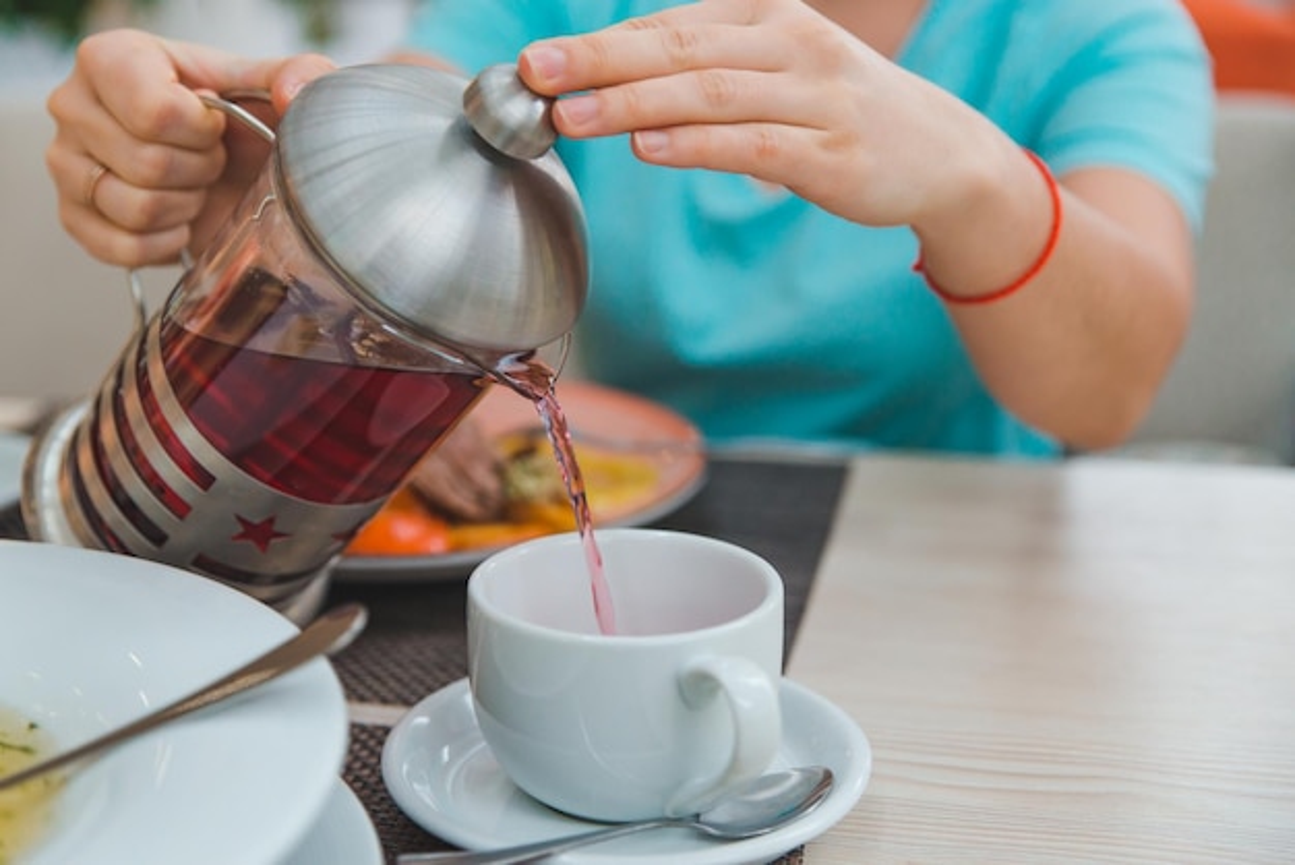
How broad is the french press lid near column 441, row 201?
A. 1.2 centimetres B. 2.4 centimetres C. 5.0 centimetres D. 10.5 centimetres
D
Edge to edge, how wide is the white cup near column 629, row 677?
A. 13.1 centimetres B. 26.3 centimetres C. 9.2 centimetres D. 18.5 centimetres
C
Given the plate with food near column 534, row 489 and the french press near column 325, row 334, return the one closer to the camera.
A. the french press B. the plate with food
A
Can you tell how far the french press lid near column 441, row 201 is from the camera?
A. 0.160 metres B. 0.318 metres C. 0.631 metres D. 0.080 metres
C
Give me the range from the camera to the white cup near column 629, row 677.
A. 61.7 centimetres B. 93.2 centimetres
A
